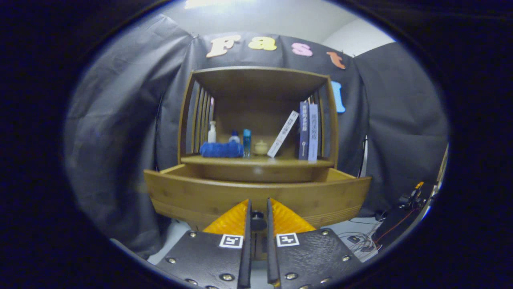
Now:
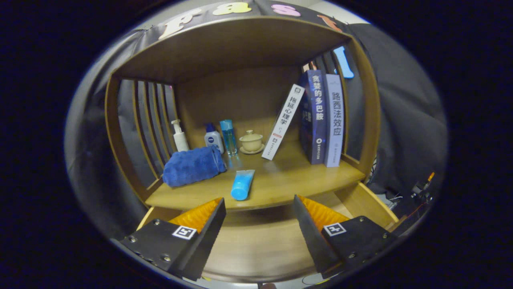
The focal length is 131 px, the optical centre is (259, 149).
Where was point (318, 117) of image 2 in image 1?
[303, 129]
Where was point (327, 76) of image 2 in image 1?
[310, 105]
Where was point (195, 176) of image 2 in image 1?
[223, 153]
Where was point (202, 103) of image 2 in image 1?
[232, 117]
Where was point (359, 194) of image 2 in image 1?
[331, 176]
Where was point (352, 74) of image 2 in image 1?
[343, 109]
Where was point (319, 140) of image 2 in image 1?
[303, 143]
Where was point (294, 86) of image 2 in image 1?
[292, 112]
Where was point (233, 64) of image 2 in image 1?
[259, 95]
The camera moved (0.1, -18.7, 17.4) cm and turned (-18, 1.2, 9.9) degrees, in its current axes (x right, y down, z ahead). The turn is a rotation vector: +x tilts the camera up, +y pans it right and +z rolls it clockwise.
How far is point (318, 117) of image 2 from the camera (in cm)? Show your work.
In image 1: (303, 129)
Lens distortion: too large to triangulate
Depth by eye ≈ 27.0 cm
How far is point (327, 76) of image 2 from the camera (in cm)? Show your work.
In image 1: (310, 105)
Lens distortion: too large to triangulate
Depth by eye ≈ 20.8 cm
